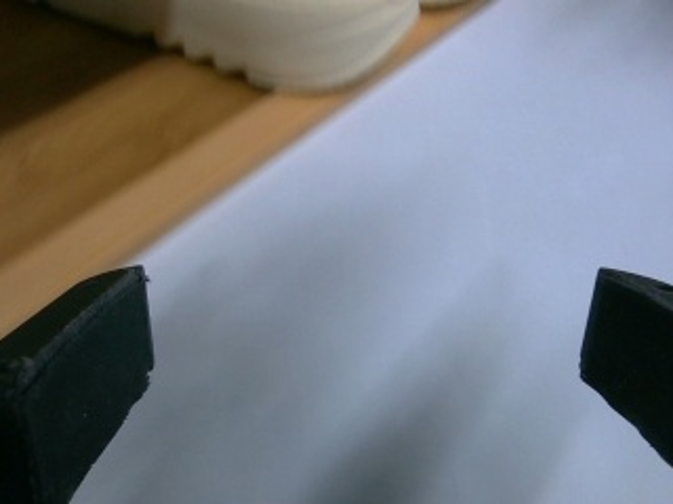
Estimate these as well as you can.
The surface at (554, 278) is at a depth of 17 cm.
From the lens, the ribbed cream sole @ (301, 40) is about 18 cm away.
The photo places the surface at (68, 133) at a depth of 17 cm.
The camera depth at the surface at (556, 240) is 17 cm.
